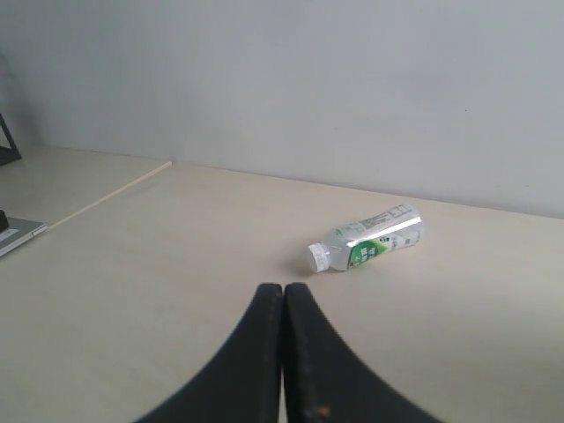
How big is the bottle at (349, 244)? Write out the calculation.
Real size ≈ 17.8 cm
Opposite edges: (308, 260), (421, 219)
Apparent size = √((421 - 308)² + (260 - 219)²) = 120 px
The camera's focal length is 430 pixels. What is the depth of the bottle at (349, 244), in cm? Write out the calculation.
Distance = focal length × real size / apparent size = 430 × 17.8 / 120 = 63.8 cm
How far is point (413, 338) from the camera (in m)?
0.514
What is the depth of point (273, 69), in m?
0.847
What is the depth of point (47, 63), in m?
1.268
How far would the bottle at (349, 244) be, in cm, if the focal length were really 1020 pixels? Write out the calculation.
Distance = focal length × real size / apparent size = 1020 × 17.8 / 120 = 151.3 cm
